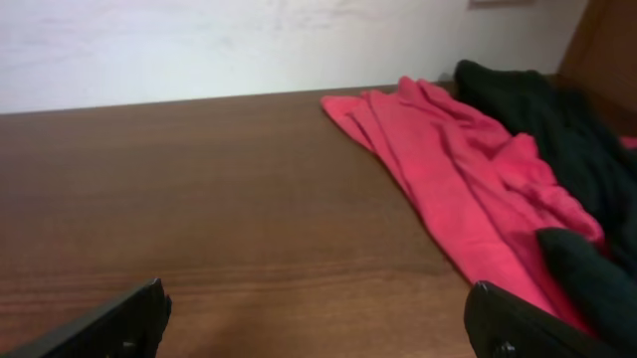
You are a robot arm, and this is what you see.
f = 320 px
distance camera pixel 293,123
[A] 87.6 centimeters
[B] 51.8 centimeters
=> B
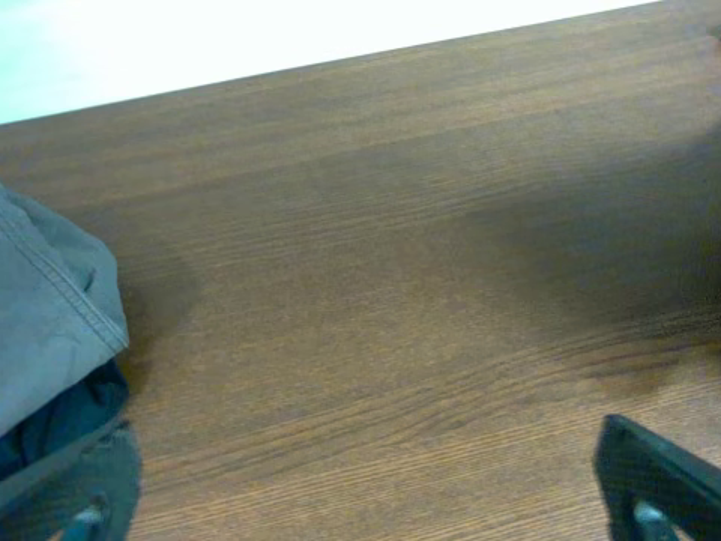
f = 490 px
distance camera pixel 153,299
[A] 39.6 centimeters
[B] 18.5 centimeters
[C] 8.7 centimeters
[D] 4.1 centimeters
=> A
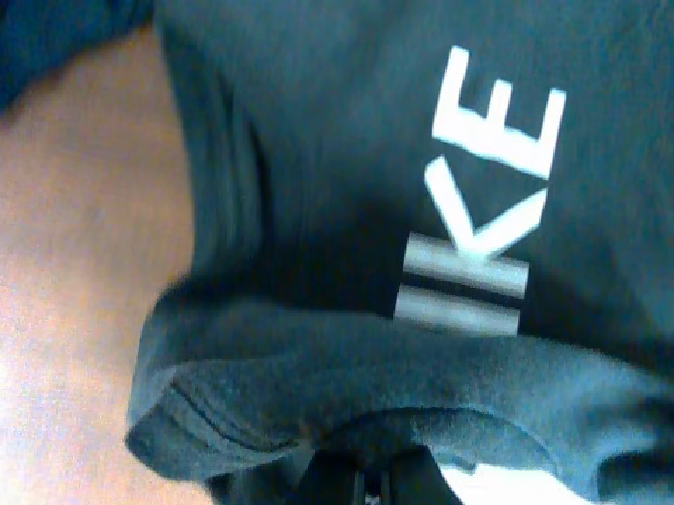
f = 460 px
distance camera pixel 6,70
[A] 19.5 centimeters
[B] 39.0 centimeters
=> A
